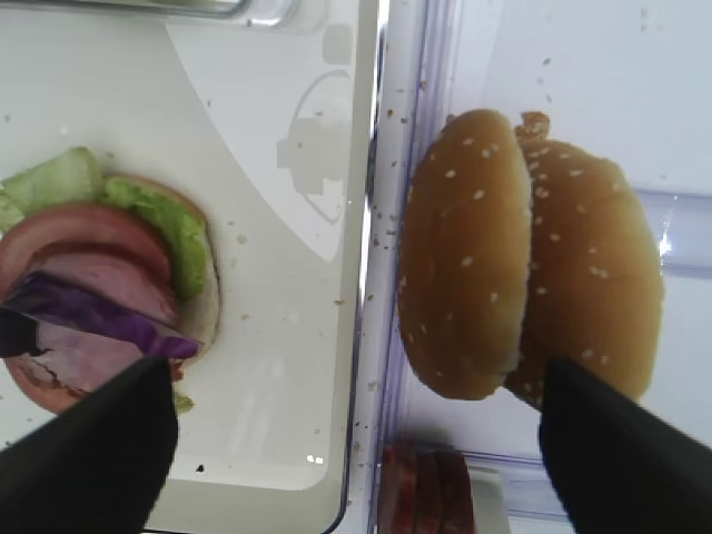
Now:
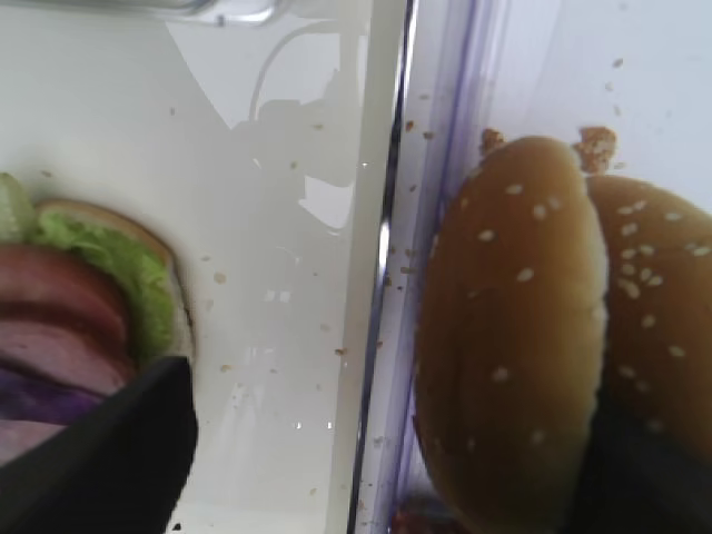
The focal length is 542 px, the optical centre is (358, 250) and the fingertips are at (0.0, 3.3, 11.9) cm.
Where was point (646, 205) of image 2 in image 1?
[549, 150]
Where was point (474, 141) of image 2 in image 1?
[440, 124]
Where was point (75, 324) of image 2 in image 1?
[134, 259]
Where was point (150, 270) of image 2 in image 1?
[189, 226]
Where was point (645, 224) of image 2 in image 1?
[545, 161]
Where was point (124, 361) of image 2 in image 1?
[168, 292]
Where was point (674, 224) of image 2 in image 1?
[564, 160]
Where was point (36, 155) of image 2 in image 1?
[103, 139]
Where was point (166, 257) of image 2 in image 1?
[200, 219]
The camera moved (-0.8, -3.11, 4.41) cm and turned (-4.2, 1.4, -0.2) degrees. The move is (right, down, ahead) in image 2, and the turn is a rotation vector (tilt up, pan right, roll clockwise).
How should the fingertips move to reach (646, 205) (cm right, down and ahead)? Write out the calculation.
Same point in image 1: (549, 150)
Lens distortion: small
With the camera's turn undone = (549, 150) rotated by (4.2, -1.4, 0.2) degrees = (538, 110)
Parallax in x = 538 − 646 = -108 px
Pixels from centre = 538 − 358 = 180 px
Depth = (focal length × move right − pixels from centre × move ahead) ÷ parallax = (542 × (-0.8) − 180 × 4.41) ÷ (-108) = (-433.6 − 793.8) ÷ (-108) = -1227.4 ÷ (-108) = 11.4 cm
Right of the camera = (x − centre x) × depth ÷ focal length = (646 − 358) × 11.4 ÷ 542 = 6.1 cm
Down from the camera = (y − centre y) × depth ÷ focal length = (205 − 250) × 11.4 ÷ 542 = -0.9 cm
Offset = (right, down, depth) − fingertips = (6.1, -0.9, 11.4) − (0.0, 3.3, 11.9) = (6.1, -4.2, -0.5) cm
Is that point where the fingertips would close? no
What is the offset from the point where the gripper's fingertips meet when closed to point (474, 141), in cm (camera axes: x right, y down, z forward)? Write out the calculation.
Same point in image 1: (440, 124)
Lens distortion: small
With the camera's turn undone = (440, 124) rotated by (4.2, -1.4, 0.2) degrees = (429, 82)
Parallax in y = 82 − 141 = -59 px
Pixels from centre = 82 − 250 = -168 px
Depth = (focal length × move down − pixels from centre × move ahead) ÷ parallax = (542 × (-3.11) − (-168) × 4.41) ÷ (-59) = (-1685.62 − (-740.88)) ÷ (-59) = -944.74 ÷ (-59) = 16.0 cm
Right of the camera = (x − centre x) × depth ÷ focal length = (474 − 358) × 16.0 ÷ 542 = 3.4 cm
Down from the camera = (y − centre y) × depth ÷ focal length = (141 − 250) × 16.0 ÷ 542 = -3.2 cm
Offset = (right, down, depth) − fingertips = (3.4, -3.2, 16.0) − (0.0, 3.3, 11.9) = (3.4, -6.5, 4.1) cm
Is that point where the fingertips would close? no
